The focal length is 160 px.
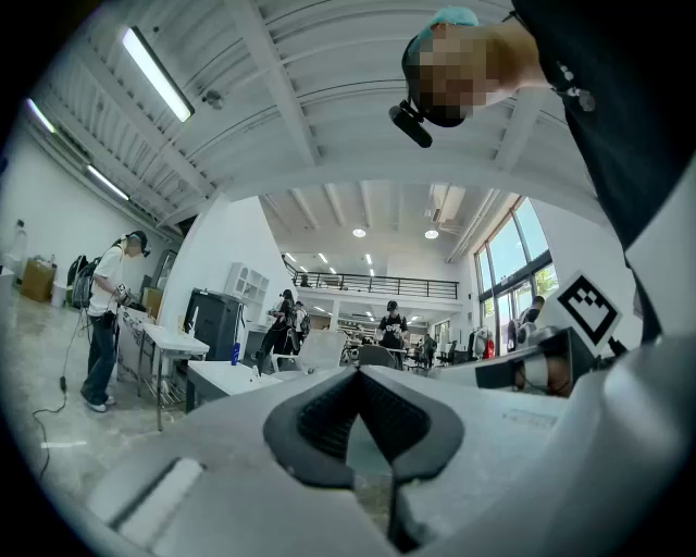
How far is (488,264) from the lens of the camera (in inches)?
173.48

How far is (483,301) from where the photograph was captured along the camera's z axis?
15.534 feet

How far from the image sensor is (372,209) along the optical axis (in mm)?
6281

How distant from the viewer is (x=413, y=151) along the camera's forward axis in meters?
1.25

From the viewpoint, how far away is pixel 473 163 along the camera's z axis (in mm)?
1117

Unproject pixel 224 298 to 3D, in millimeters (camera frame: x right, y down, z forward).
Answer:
(-1498, 178, 1626)

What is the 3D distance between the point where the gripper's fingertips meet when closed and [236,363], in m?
1.41

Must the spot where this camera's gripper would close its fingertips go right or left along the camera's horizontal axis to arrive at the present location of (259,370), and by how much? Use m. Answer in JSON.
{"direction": "left", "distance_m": 0.642}

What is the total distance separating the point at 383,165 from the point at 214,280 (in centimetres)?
325.0

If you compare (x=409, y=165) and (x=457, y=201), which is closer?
(x=409, y=165)

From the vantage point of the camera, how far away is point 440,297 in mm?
6211

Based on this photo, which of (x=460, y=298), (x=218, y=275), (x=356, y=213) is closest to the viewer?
(x=218, y=275)

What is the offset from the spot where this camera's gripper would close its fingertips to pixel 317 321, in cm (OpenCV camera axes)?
(-170.6, 175.0, 741.8)

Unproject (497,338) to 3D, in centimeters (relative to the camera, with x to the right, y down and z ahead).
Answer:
(410.2, 157.8, 363.5)

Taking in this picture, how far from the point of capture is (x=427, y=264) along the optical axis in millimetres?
6730

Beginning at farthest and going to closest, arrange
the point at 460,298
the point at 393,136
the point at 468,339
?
the point at 460,298 > the point at 468,339 > the point at 393,136

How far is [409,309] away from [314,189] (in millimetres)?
6103

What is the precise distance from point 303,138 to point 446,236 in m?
7.16

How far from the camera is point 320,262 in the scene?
7901mm

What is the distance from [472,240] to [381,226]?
383.4 cm

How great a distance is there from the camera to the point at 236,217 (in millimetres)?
2791

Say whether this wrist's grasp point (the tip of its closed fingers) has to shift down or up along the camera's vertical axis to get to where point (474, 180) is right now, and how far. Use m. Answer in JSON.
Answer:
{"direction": "up", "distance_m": 1.001}

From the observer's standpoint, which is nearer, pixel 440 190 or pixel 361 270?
pixel 440 190

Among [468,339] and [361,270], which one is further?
[361,270]

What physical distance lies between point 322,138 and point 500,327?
5.85 m

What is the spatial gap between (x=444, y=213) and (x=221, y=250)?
240.58 inches

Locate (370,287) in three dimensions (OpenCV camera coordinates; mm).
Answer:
(726, 185, 6828)
